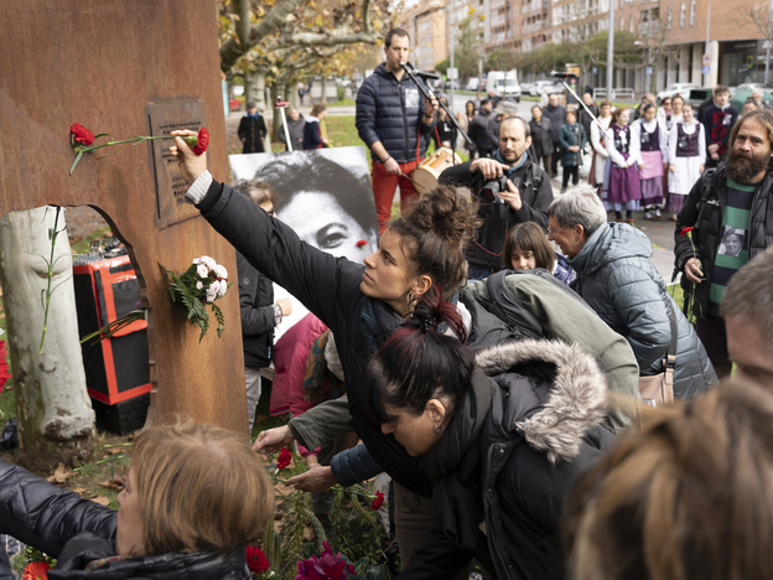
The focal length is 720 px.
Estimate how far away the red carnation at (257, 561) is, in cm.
254.7
